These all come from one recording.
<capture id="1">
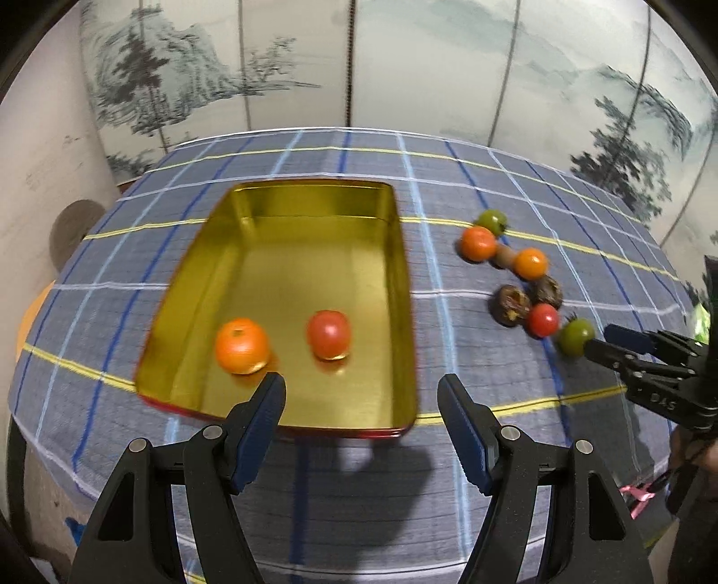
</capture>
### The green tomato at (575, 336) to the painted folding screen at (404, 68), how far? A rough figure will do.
86 cm

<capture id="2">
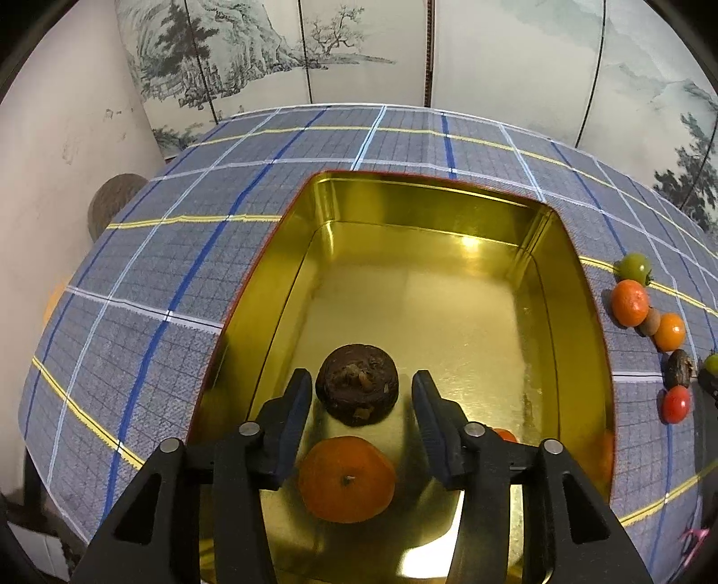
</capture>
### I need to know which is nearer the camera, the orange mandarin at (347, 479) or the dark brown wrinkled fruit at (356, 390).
the orange mandarin

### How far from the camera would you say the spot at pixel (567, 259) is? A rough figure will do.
14 cm

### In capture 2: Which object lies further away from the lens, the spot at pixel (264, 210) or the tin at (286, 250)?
the spot at pixel (264, 210)

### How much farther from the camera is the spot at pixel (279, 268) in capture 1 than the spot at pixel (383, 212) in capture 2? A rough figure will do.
6 cm

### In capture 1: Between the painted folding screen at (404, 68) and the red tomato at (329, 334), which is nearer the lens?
the red tomato

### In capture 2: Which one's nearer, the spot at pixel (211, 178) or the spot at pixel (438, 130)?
the spot at pixel (211, 178)

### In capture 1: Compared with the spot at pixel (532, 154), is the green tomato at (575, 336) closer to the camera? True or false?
true

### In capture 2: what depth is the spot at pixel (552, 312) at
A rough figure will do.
15 cm

